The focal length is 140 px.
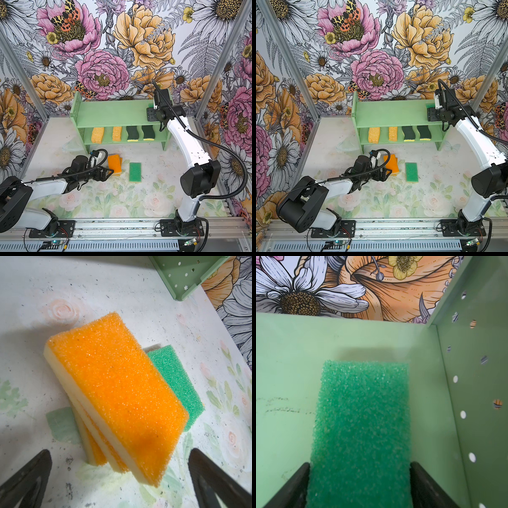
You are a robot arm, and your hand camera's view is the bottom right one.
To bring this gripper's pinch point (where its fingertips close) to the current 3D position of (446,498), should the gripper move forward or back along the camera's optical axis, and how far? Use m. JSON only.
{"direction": "back", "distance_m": 0.024}

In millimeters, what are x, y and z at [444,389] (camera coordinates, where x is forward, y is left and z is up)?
(145, -57, -7)

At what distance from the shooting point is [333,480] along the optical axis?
0.074 m

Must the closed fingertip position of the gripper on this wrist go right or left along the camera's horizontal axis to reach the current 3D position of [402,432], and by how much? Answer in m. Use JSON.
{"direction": "right", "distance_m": 0.028}

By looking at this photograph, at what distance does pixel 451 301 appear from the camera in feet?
0.487

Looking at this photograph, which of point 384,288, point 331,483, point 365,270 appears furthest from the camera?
point 384,288

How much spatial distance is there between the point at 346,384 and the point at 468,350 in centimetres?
10.0

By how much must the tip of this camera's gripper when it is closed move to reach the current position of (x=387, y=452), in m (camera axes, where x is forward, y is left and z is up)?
(-0.003, -0.019, 0.014)

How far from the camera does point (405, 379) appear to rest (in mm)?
113

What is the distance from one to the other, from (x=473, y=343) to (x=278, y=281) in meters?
0.377

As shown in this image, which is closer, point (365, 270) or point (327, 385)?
point (327, 385)

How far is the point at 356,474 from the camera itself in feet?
0.257

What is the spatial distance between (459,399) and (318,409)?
0.116 meters

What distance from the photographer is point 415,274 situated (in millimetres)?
295

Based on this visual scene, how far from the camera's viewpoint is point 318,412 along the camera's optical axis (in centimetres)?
8.8

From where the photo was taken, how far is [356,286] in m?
0.305

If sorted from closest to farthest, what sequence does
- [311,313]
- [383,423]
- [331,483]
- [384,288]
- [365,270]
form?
[331,483]
[383,423]
[365,270]
[384,288]
[311,313]

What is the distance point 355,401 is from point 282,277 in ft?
1.124

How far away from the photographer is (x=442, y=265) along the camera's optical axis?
28.6 centimetres

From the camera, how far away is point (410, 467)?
9.1 centimetres

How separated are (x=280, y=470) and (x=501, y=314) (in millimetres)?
176

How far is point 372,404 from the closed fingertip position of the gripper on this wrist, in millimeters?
42

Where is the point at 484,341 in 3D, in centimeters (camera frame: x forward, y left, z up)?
(11.2, -7.0, 2.6)

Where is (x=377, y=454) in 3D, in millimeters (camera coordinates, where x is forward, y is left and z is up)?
(85, 4, -42)

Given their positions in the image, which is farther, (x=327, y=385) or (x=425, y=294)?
(x=425, y=294)

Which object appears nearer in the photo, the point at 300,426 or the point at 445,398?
the point at 300,426

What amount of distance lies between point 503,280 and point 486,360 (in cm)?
4.4
